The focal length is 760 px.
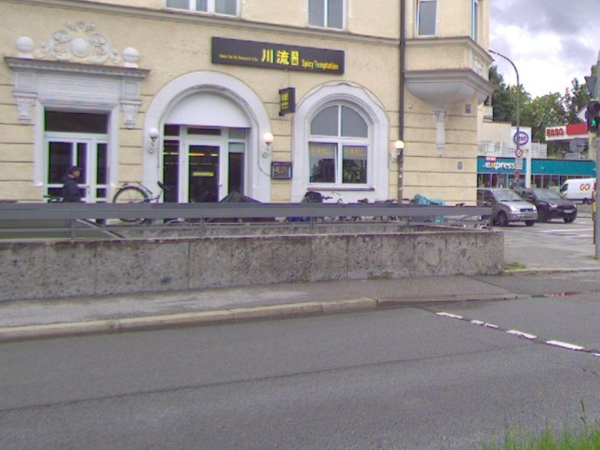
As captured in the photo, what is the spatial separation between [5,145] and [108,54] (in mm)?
2931

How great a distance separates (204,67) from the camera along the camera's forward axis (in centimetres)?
1923

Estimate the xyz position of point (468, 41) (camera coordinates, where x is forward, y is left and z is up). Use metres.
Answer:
(20.85, -4.75, 4.99)

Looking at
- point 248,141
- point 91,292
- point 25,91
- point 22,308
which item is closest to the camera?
point 22,308

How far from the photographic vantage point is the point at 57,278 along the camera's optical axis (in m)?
10.3

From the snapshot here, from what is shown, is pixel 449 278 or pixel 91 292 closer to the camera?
pixel 91 292

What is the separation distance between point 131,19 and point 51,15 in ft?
5.46

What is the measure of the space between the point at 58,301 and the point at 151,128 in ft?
30.0

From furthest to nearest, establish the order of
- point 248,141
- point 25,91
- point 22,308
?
point 248,141
point 25,91
point 22,308

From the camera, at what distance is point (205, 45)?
1924 centimetres

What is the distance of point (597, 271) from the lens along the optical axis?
12.2 metres

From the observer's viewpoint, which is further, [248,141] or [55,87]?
[248,141]

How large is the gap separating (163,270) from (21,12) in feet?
31.8

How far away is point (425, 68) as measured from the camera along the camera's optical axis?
67.3ft

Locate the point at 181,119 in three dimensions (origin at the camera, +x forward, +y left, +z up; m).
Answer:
(19.71, 2.85, 2.54)

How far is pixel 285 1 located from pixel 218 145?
396 centimetres

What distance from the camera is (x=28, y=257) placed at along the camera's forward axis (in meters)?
10.2

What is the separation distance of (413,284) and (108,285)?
4.11 m

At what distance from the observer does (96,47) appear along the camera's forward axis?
18.4 metres

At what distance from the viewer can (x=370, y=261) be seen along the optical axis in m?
11.8

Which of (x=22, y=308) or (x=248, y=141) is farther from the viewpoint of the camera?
(x=248, y=141)

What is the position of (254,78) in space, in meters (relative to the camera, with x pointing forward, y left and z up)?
(19.67, 1.11, 3.58)

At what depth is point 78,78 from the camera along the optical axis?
1838 centimetres
